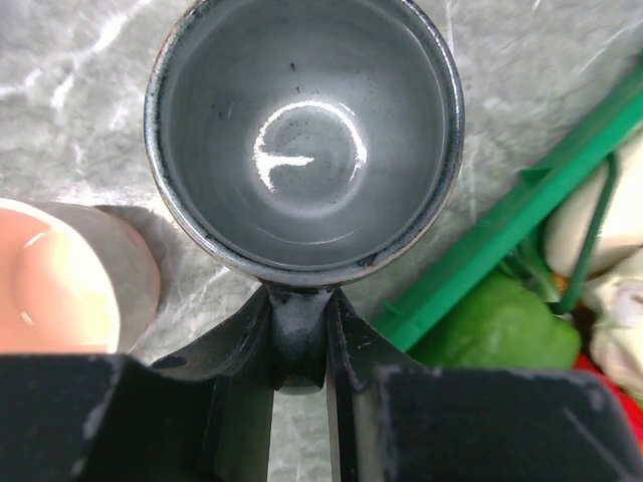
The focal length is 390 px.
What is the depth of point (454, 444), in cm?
3.0
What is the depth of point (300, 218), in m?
0.13
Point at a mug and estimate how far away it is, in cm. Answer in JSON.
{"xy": [304, 119], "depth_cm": 13.1}
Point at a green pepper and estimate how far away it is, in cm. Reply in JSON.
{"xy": [500, 326], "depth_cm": 19.1}
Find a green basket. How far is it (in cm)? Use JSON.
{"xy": [548, 183], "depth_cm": 20.3}
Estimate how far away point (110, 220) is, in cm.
18.6
